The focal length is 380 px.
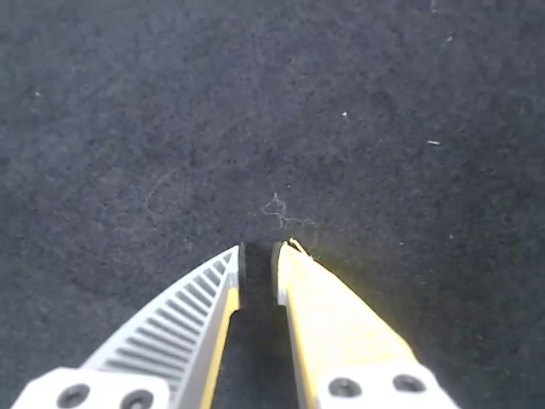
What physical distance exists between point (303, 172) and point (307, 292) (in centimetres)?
4.0

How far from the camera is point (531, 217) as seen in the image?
12.4 centimetres

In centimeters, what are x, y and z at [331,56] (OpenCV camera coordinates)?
(1.8, -4.6, 11.8)

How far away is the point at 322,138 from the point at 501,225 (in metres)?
0.064

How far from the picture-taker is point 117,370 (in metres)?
0.079

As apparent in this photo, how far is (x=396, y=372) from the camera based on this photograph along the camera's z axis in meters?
0.076

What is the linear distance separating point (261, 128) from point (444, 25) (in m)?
0.063

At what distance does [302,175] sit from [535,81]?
0.250 ft

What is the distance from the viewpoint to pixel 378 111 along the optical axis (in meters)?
0.120

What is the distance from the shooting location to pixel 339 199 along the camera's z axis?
0.408 feet

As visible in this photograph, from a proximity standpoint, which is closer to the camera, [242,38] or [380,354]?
[380,354]

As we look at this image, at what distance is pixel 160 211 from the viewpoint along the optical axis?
0.127 metres

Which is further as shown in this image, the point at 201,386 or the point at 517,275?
the point at 517,275

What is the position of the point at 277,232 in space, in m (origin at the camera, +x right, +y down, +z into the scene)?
(0.002, 0.009, 0.127)

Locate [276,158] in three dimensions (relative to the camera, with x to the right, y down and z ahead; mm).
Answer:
(1, -15, 123)

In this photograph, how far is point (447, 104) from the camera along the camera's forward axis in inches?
4.70

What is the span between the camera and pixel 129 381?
7.2 cm

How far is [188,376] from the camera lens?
78 millimetres

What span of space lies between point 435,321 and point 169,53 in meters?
0.122

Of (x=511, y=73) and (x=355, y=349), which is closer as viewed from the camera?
(x=355, y=349)
